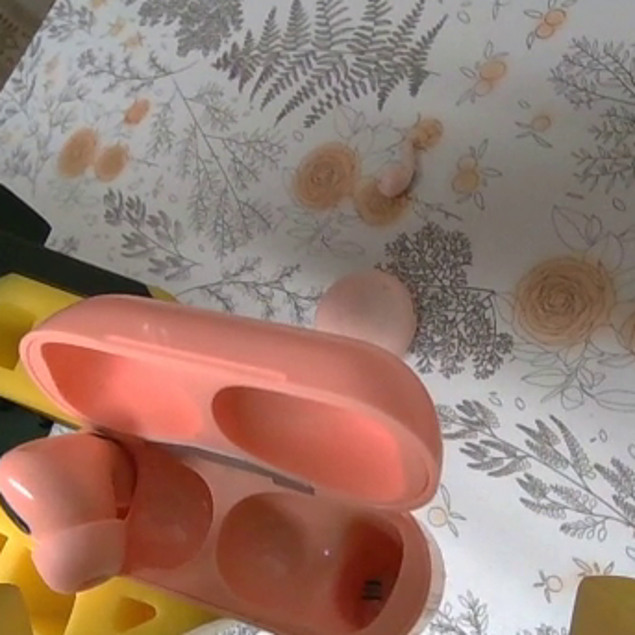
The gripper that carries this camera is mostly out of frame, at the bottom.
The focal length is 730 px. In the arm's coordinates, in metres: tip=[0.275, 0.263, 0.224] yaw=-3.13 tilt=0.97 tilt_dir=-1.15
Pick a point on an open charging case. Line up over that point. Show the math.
Open charging case: pixel (306, 515)
Where the gripper would land: (303, 613)
Gap right in the image ≈ 0.000 m
Gap up in the image ≈ 0.013 m
Image right, in the arm's axes = (cos(yaw), sin(yaw)) = (cos(-3.13), sin(-3.13)) = (-1.000, -0.012)
Image up, in the arm's axes = (-sin(yaw), cos(yaw)) = (0.012, -1.000)
Move = gap right × image right + gap up × image up = 0.000 × (-1.000, -0.012) + 0.013 × (0.012, -1.000) = (0.000, -0.013) m
New position = tip + move = (0.275, 0.263) + (0.000, -0.013) = (0.275, 0.250) m
Length of the move = √(0.000² + (-0.013)²) = 0.013 m
Lined up before moving (within 0.02 m)? 0.013 < 0.02, so yes
